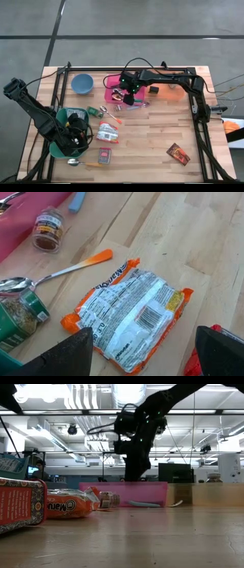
Seen from the wrist camera, the noodle packet at 127,311 is offset from the fingertips by 9 mm left.
The approach-axis offset between the TCP and the noodle packet at 127,311 is 144 mm.
